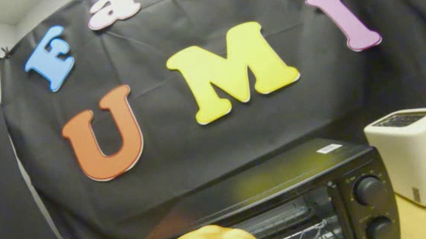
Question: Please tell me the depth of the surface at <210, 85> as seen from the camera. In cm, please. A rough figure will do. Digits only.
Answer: 76

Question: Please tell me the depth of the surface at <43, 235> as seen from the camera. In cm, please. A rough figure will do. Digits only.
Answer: 63

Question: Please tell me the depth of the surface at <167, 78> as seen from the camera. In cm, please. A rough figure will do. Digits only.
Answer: 80

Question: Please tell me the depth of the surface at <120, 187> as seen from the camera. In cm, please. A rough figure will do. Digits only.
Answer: 70

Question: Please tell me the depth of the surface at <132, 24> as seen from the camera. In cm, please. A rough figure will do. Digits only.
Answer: 87

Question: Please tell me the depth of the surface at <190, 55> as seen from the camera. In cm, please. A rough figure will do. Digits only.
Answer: 80

